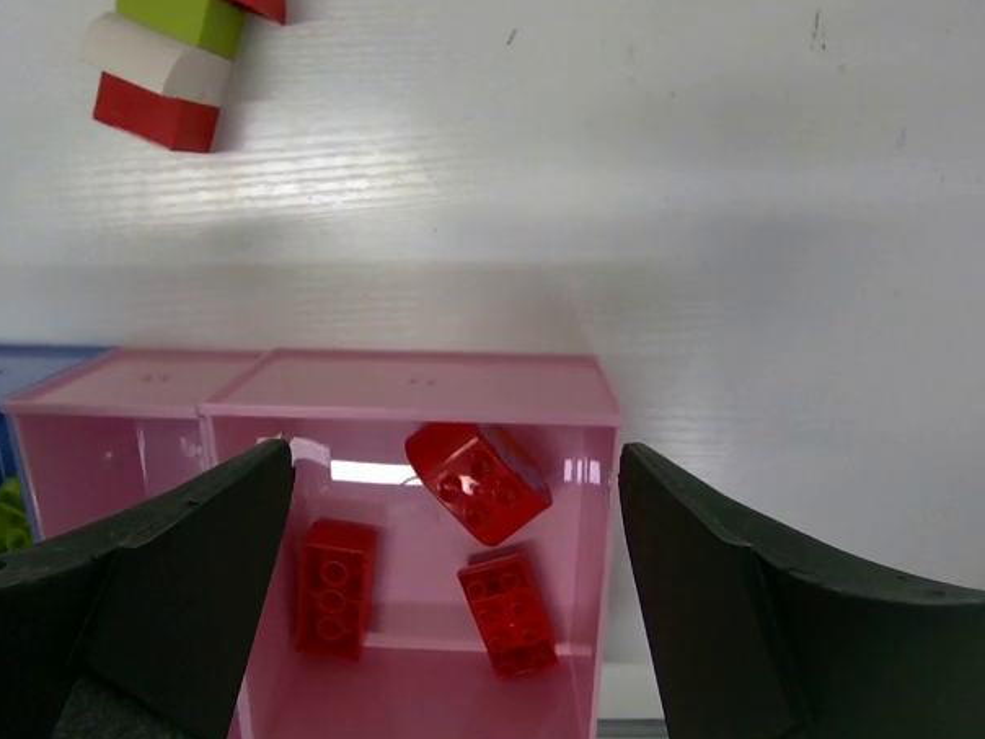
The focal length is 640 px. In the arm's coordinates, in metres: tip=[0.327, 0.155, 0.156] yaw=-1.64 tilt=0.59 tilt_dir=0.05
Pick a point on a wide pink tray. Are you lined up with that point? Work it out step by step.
Wide pink tray: pixel (431, 384)
Going straight down, the gripper lands at: (492, 328)
Gap right in the picture ≈ -0.021 m
Gap up in the picture ≈ -0.014 m
Picture right, in the arm's axes = (cos(yaw), sin(yaw)) = (cos(-1.64), sin(-1.64)) = (-0.069, -0.998)
Picture up, in the arm's axes = (-sin(yaw), cos(yaw)) = (0.998, -0.069)
Move = gap right × picture right + gap up × picture up = -0.021 × (-0.069, -0.998) + (-0.014) × (0.998, -0.069) = (-0.013, 0.022) m
Target = tip + move = (0.327, 0.155) + (-0.013, 0.022) = (0.314, 0.177) m
Length of the move = √((-0.013)² + 0.022²) = 0.026 m
Lined up (within 0.02 m)? 0.026 ≥ 0.02, so no
